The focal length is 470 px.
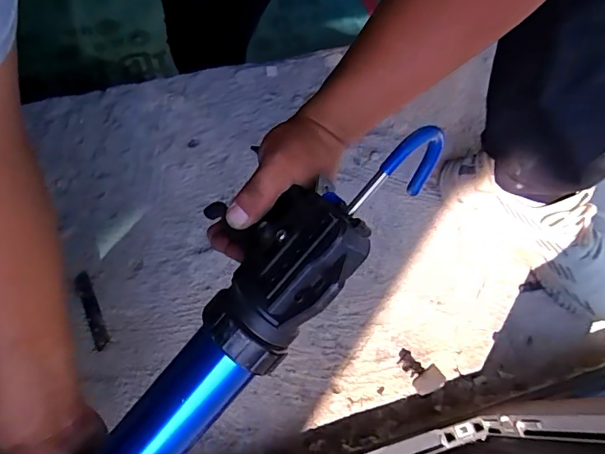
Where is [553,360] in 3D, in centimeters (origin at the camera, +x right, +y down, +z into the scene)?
(32.2, 17.1, 66.1)

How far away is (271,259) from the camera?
13.42 inches

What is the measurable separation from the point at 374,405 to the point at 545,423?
0.648 ft

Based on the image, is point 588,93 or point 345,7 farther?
point 345,7

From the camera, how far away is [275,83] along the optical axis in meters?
0.761

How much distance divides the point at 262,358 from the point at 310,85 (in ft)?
1.825

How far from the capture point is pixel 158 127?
70.2cm

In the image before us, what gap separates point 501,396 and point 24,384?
1.813ft

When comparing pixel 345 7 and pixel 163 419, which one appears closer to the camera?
pixel 163 419

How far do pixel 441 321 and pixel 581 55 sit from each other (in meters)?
0.351

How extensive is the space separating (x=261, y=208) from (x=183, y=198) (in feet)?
1.086

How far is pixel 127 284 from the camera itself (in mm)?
609

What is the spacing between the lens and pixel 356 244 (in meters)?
0.317

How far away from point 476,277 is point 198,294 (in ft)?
1.260

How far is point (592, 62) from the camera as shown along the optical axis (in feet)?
1.586

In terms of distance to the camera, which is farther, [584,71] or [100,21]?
[100,21]

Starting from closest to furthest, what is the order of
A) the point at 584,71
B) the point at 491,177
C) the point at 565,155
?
the point at 584,71 < the point at 565,155 < the point at 491,177

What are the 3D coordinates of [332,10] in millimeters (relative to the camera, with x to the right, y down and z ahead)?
(99, -738, 1577)

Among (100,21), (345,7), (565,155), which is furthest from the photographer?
(345,7)

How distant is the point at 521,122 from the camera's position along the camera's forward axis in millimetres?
544

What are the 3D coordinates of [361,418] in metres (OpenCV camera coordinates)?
(0.068, 0.229, 0.596)

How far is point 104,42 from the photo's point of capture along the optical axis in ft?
4.609

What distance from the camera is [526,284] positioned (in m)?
0.695
